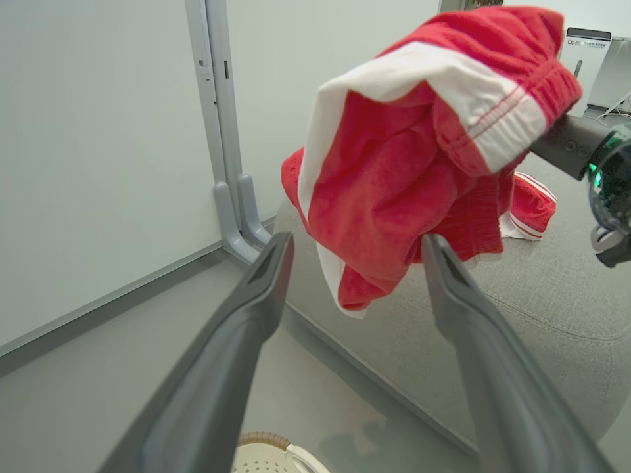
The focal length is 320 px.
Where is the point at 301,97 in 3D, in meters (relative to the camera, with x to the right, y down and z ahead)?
(-0.036, -0.373, 0.860)

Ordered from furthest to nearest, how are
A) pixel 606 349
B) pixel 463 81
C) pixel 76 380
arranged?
pixel 76 380 → pixel 606 349 → pixel 463 81

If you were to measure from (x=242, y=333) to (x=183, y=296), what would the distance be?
78.8 centimetres

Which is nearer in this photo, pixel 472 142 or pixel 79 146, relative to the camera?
pixel 472 142

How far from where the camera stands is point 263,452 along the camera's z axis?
0.406 m

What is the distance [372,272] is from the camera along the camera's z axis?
151mm

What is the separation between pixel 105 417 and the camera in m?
0.566

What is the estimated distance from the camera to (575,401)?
30.4 cm

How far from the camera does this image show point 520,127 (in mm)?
104

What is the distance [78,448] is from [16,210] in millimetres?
387

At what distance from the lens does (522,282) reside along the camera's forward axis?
34.6 centimetres

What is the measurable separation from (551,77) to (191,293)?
816 mm

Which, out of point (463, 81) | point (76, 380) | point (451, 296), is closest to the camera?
point (451, 296)

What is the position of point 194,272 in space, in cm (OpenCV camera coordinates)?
(-30.9, 9.2, 86.6)

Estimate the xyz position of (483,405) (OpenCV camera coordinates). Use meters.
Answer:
(0.033, 0.034, 0.061)

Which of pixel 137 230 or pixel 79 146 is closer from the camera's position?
pixel 79 146

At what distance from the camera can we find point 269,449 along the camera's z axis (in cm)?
40.1

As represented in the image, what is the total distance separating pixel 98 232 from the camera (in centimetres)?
64.0

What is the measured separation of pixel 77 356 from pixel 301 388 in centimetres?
44.3

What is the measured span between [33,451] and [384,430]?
55.6 cm

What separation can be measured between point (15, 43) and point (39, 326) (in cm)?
47.7

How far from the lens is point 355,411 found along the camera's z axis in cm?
56.8

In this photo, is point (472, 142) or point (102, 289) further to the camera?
point (102, 289)
